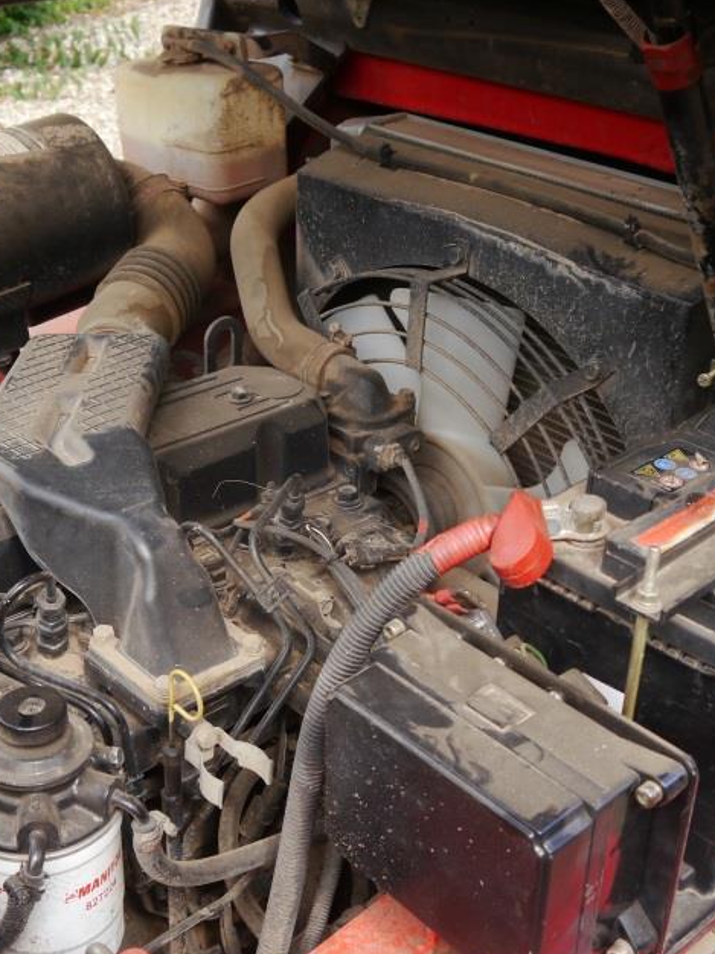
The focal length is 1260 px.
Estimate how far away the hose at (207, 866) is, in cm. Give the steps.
Edges: (131, 836), (274, 863)
Real size ≈ 8.2 cm
Size in the image = √((274 - 131)² + (863 - 836)²) = 146 px
Distance = focal length · real size / size in the image = 1260 · 8.2 / 146 = 70.8 cm
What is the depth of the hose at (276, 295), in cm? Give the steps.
Edges: (261, 189), (357, 413)
Real size ≈ 22.9 cm
Size in the image = √((357 - 261)² + (413 - 189)²) = 244 px
Distance = focal length · real size / size in the image = 1260 · 22.9 / 244 = 118.3 cm
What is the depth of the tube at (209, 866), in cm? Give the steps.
Edges: (132, 839), (273, 864)
Real size ≈ 8.1 cm
Size in the image = √((273 - 132)² + (864 - 839)²) = 143 px
Distance = focal length · real size / size in the image = 1260 · 8.1 / 143 = 71.4 cm
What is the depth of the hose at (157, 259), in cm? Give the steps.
Edges: (134, 165), (85, 332)
Real size ≈ 17.4 cm
Size in the image = √((134 - 85)² + (332 - 165)²) = 174 px
Distance = focal length · real size / size in the image = 1260 · 17.4 / 174 = 126.0 cm
